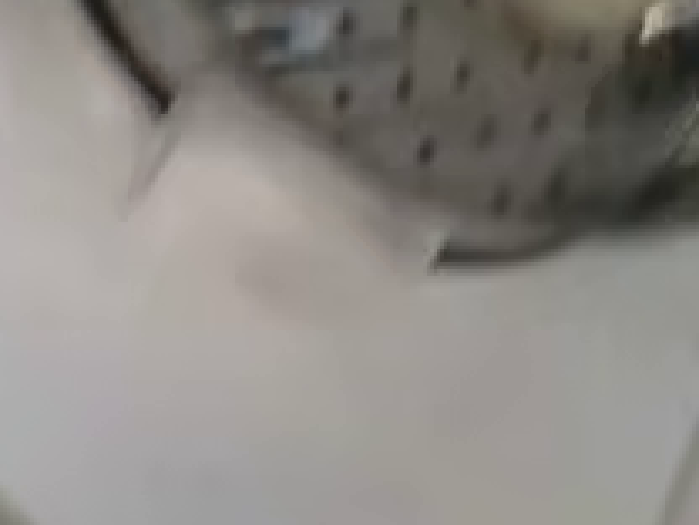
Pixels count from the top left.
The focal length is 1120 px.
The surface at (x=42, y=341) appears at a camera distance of 45.7 cm.
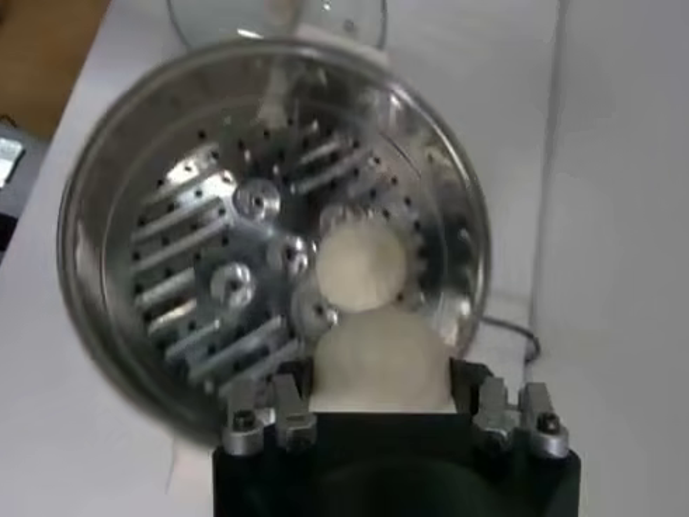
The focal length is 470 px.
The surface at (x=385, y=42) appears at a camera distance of 63.4 cm.
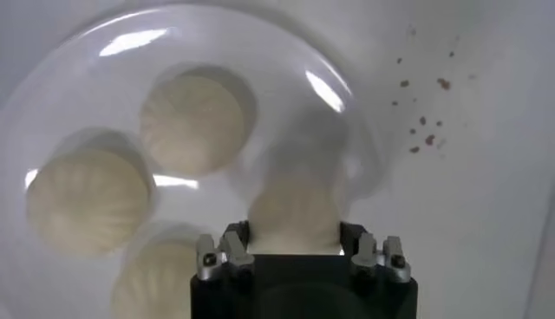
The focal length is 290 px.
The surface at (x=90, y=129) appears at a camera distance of 23.0 cm.
